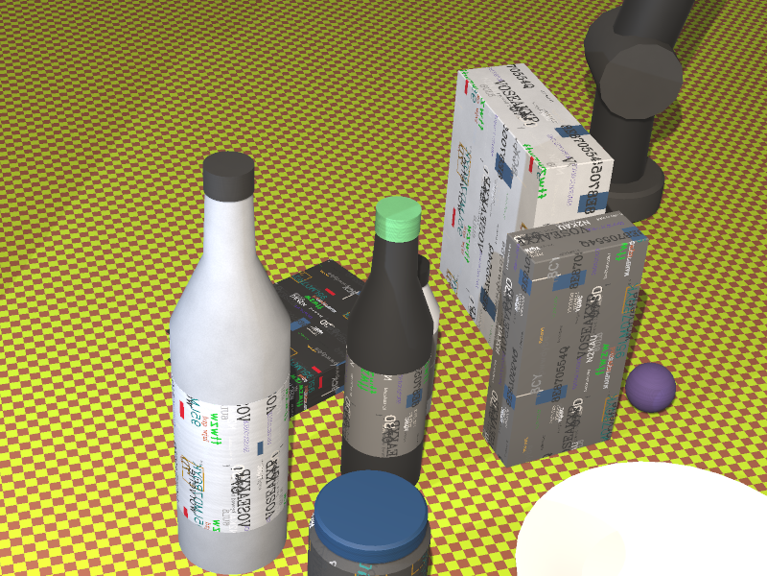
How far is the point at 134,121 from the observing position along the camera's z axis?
1473mm

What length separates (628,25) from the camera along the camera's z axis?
4.167 ft

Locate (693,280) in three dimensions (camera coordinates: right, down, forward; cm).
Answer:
(28.3, -0.7, 128.6)

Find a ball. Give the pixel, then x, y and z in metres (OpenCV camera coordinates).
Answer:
[650,387], at (0.209, 0.078, 1.103)

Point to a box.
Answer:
(511, 178)

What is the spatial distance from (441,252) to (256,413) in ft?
1.366

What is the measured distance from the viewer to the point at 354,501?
34.56 inches

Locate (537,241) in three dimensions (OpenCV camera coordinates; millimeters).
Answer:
(107, -32, 980)

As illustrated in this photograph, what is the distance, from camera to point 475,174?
1162 mm

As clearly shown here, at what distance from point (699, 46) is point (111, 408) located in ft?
3.040

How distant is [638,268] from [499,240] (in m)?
0.158

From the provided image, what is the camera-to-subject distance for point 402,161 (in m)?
1.434

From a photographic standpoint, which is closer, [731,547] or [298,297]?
[731,547]

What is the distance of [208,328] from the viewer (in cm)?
85.3

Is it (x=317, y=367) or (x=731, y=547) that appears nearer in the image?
(x=731, y=547)

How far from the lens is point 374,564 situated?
33.70 inches

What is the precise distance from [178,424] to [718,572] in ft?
1.276

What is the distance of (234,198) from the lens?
81.7cm

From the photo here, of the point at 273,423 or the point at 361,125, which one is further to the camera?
the point at 361,125
